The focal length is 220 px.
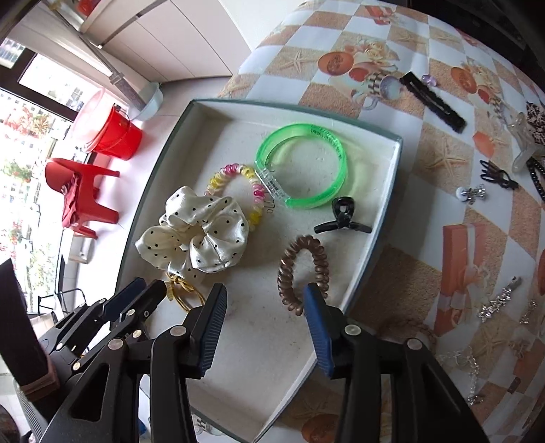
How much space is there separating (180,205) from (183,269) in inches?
2.10

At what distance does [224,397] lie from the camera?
0.164 meters

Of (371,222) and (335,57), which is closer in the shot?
(371,222)

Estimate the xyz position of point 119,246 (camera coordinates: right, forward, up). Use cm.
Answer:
(-91.1, 106.3, -13.8)

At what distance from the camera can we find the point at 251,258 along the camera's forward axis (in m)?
0.180

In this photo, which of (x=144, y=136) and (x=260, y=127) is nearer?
(x=260, y=127)

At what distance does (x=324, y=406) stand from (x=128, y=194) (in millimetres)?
1392

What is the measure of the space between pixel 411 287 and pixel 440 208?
2.76 inches

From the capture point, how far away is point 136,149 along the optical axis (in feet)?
3.862

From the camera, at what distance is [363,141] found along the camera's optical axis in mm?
160

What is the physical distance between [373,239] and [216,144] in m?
0.175

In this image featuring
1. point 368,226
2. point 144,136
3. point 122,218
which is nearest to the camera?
point 368,226

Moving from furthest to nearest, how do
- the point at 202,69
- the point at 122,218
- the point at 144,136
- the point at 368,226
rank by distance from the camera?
the point at 144,136, the point at 122,218, the point at 202,69, the point at 368,226

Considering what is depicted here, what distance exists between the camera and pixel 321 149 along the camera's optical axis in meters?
0.180

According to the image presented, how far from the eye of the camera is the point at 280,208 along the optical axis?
18.1 cm

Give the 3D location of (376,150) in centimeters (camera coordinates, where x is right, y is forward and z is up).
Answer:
(8.7, 16.0, 5.9)

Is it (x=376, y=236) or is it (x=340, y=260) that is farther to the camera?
(x=340, y=260)

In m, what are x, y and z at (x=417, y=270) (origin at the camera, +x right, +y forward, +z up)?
(0.116, 0.142, -0.037)

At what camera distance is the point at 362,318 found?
0.489ft

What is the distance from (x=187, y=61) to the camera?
0.864m

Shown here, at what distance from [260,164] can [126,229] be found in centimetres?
122.9

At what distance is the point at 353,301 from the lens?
0.154m

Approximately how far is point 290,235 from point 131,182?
4.365ft
